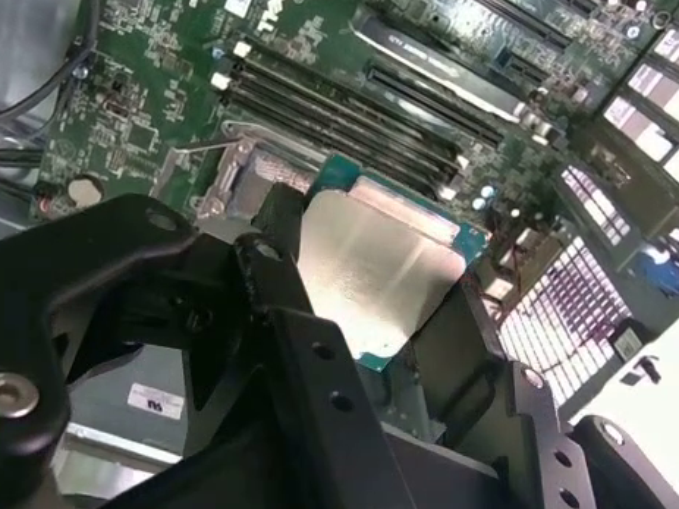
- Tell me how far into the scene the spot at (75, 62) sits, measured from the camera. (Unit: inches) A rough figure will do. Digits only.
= 12
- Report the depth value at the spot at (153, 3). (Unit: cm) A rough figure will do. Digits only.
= 32
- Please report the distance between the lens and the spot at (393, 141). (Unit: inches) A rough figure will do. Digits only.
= 14
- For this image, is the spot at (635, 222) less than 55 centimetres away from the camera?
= yes
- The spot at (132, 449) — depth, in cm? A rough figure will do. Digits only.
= 28
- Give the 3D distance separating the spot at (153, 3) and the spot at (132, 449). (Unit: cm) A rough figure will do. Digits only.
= 23
